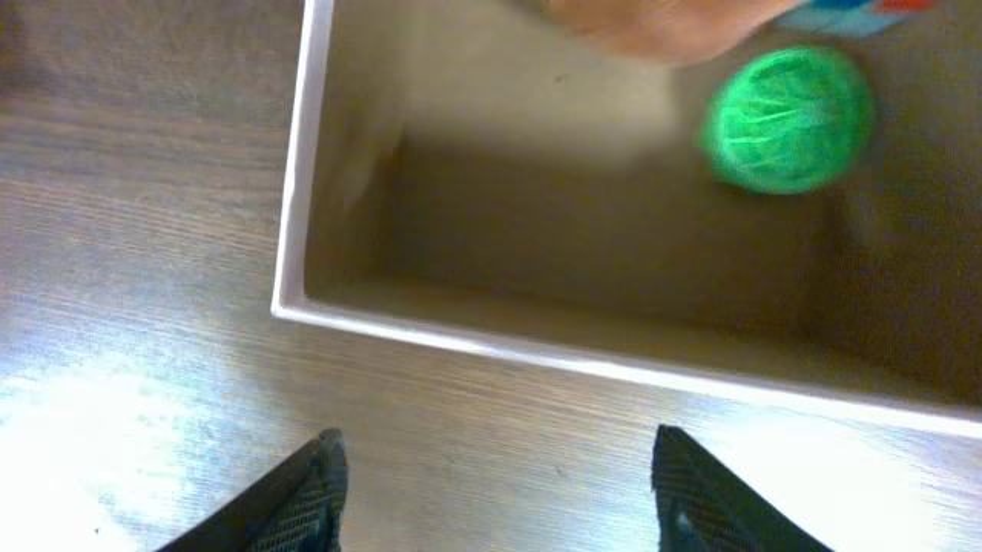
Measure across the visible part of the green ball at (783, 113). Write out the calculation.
Physical size ≈ 5.3 cm
Opposite edges: (756, 59), (820, 186)
Size in pixels = √((820 − 756)² + (186 − 59)²) = 142 px
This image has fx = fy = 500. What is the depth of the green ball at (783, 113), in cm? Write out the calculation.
Distance = focal length × physical size ÷ size in pixels = 500 × 5.3 ÷ 142 = 18.7 cm
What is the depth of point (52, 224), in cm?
22.5
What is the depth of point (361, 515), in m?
0.232
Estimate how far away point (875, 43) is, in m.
0.190
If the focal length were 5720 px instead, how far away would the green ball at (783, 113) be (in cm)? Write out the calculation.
Distance = focal length × physical size ÷ size in pixels = 5720 × 5.3 ÷ 142 = 213.5 cm
